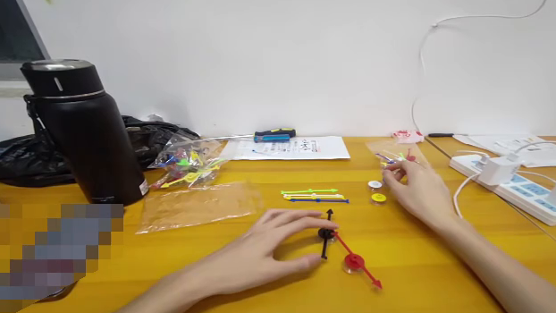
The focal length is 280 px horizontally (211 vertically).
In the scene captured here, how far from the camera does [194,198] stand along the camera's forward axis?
0.479m

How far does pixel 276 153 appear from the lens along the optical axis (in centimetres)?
62.4

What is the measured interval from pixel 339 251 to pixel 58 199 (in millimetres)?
461

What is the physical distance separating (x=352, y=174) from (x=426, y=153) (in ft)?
0.721

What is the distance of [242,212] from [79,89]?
299 mm

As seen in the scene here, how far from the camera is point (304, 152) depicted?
2.045ft

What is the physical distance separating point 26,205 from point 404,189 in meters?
0.563

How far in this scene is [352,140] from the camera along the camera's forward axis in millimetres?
673

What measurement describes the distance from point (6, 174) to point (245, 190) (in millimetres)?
395

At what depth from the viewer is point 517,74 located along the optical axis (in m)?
0.576

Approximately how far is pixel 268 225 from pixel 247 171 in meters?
0.213

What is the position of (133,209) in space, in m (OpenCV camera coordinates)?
(-0.214, 0.103, 0.463)

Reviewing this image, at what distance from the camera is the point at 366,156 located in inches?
23.52

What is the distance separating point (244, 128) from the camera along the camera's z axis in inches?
28.05

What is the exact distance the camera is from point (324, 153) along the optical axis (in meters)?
0.614

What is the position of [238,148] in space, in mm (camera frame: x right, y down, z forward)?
(-88, -27, 654)

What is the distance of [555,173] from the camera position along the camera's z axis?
0.527 meters

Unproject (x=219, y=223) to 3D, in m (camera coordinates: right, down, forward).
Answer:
(-0.079, 0.123, 0.420)
